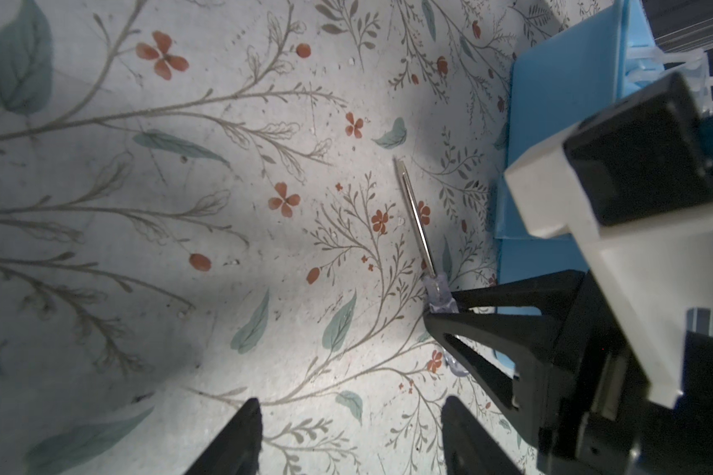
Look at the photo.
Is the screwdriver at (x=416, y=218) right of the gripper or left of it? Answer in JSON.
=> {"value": "right"}
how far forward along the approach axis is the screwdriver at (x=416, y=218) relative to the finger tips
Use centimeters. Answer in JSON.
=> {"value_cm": 10.6}
